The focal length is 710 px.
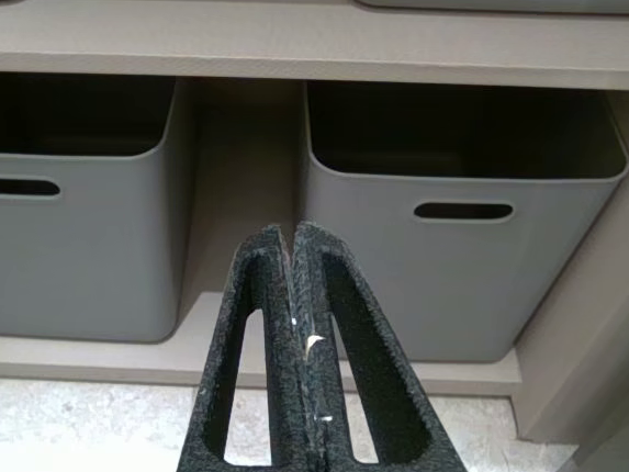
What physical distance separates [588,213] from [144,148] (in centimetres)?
51.3

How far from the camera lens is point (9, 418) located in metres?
0.76

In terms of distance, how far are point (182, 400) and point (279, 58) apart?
46.6 centimetres

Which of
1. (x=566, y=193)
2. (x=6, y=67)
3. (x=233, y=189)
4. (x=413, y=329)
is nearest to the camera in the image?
(x=6, y=67)

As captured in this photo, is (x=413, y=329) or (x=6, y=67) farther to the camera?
(x=413, y=329)

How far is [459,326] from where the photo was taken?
2.479 feet

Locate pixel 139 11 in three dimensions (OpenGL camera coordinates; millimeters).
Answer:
(-125, 160, -506)

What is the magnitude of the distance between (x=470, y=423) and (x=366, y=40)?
1.636ft

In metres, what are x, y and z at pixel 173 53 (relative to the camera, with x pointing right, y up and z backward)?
(-0.095, 0.123, -0.479)

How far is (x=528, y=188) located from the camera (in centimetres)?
59.2

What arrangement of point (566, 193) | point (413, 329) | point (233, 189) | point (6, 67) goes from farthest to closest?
1. point (233, 189)
2. point (413, 329)
3. point (566, 193)
4. point (6, 67)

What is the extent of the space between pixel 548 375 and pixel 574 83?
0.35 meters

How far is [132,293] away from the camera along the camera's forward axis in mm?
710

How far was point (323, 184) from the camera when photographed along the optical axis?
0.59 metres

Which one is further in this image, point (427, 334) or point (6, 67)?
point (427, 334)

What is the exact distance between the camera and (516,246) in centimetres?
65.3

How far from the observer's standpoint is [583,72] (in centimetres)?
50.4

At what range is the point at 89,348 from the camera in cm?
78.8

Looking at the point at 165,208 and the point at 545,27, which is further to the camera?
the point at 165,208

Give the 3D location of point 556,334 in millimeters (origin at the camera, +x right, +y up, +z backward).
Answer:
(236, -97, -738)

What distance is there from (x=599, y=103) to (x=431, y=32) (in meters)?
0.22

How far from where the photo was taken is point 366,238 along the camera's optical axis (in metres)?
0.64

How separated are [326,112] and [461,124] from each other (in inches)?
6.35
